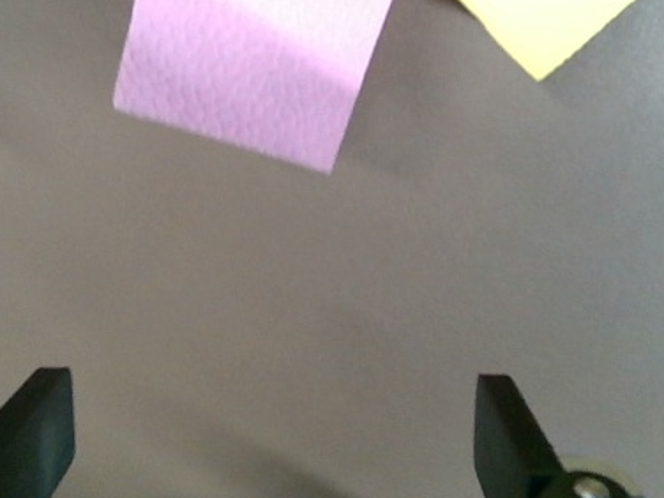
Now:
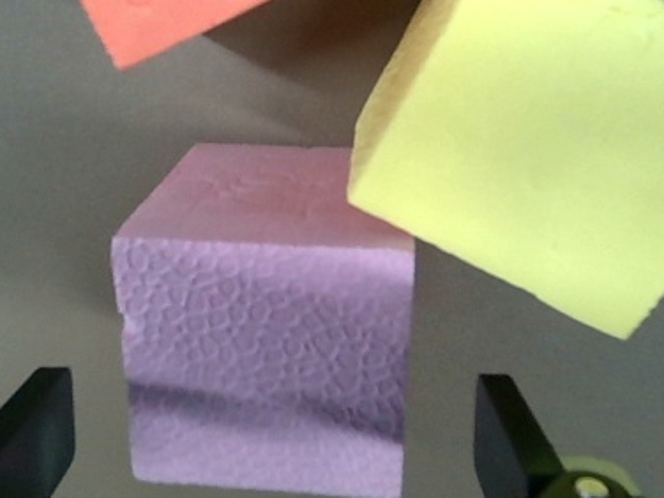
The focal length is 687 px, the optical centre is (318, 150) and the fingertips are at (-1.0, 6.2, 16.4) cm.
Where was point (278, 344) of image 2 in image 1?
[275, 8]
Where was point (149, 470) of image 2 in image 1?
[126, 101]
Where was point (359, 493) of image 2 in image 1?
[298, 158]
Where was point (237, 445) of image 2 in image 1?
[208, 92]
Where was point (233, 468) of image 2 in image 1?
[199, 113]
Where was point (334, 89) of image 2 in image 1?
out of view
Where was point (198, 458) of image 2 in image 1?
[171, 97]
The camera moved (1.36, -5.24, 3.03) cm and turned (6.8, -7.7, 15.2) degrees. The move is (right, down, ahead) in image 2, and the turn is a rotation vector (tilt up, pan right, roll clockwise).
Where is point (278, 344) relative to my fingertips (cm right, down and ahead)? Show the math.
Same point in image 1: (275, 8)
Lens distortion: small
Corrected for the turn = (275, 8) rotated by (-6.8, 7.7, -15.2) degrees = (342, 95)
Disparity in y = 95 - 344 = -249 px
Pixels from centre = 95 - 150 = -55 px
Depth = (focal length · move down - pixels from centre · move ahead) / disparity = (687 · (-5.24) - (-55) · 3.03) / (-249) = (-3599.88 - (-166.65)) / (-249) = -3433.23 / (-249) = 13.8 cm
Right of the camera = (x - centre x) · depth / focal length = (278 - 318) · 13.8 / 687 = -0.8 cm
Down from the camera = (y - centre y) · depth / focal length = (344 - 150) · 13.8 / 687 = 3.9 cm
Offset = (right, down, depth) - fingertips = (-0.8, 3.9, 13.8) - (-1.0, 6.2, 16.4) = (0.2, -2.3, -2.6) cm
Is that point where the fingertips would close? no
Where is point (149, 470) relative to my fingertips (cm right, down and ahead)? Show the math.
Same point in image 1: (126, 101)
Lens distortion: small
Corrected for the turn = (126, 101) rotated by (-6.8, 7.7, -15.2) degrees = (226, 221)
Disparity in y = 221 - 470 = -249 px
Pixels from centre = 221 - 150 = 71 px
Depth = (focal length · move down - pixels from centre · move ahead) / disparity = (687 · (-5.24) - 71 · 3.03) / (-249) = (-3599.88 - 215.13) / (-249) = -3815.01 / (-249) = 15.3 cm
Right of the camera = (x - centre x) · depth / focal length = (149 - 318) · 15.3 / 687 = -3.8 cm
Down from the camera = (y - centre y) · depth / focal length = (470 - 150) · 15.3 / 687 = 7.1 cm
Offset = (right, down, depth) - fingertips = (-3.8, 7.1, 15.3) - (-1.0, 6.2, 16.4) = (-2.8, 0.9, -1.1) cm
Is that point where the fingertips would close? maybe
